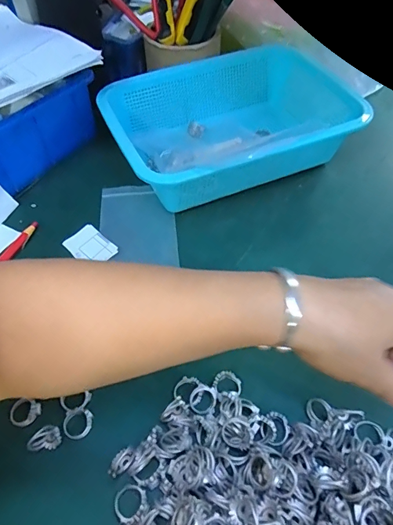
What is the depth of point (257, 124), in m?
0.41
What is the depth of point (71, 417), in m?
0.28
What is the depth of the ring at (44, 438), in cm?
27.6
